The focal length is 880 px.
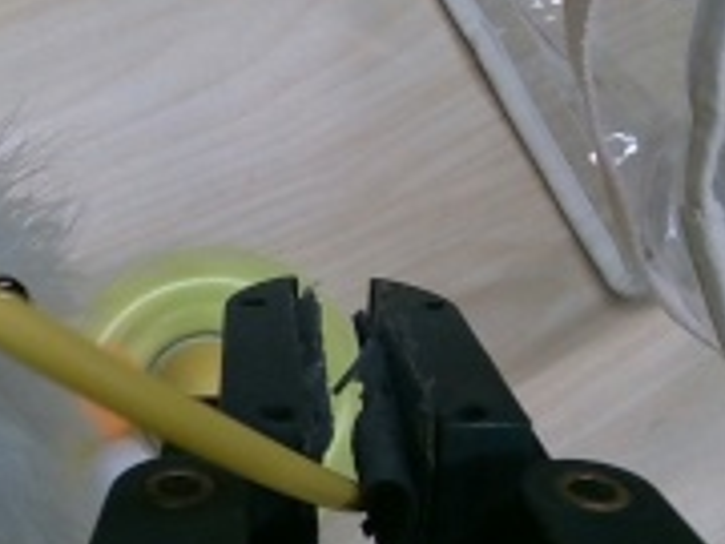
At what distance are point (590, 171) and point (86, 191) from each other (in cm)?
18.2

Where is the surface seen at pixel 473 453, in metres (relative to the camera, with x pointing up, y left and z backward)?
(-0.016, -0.010, -0.079)

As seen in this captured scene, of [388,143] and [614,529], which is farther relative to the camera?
[388,143]

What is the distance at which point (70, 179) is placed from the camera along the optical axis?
0.29 metres

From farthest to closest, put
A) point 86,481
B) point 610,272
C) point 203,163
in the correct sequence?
point 610,272
point 203,163
point 86,481

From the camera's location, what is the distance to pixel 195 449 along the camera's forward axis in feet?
0.25

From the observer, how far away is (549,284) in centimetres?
32.5

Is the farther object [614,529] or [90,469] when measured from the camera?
[90,469]

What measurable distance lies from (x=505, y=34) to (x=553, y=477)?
0.28 metres

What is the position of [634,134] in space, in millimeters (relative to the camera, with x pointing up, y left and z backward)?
(51, -100, -342)

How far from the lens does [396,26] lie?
1.098 feet

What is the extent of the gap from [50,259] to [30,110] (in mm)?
53

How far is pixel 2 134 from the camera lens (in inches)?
11.32

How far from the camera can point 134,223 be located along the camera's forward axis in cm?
29.2

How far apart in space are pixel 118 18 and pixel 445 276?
5.82 inches

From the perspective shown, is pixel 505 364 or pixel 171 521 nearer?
pixel 171 521

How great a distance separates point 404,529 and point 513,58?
27.9 centimetres

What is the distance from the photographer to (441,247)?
318 millimetres

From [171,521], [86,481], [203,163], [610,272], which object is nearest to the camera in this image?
[171,521]

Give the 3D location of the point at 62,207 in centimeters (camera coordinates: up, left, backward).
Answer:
(2.2, 10.1, -28.7)

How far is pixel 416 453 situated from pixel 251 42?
258 mm

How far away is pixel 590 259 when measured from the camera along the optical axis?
13.05 inches

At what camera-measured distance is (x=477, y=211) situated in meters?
0.33
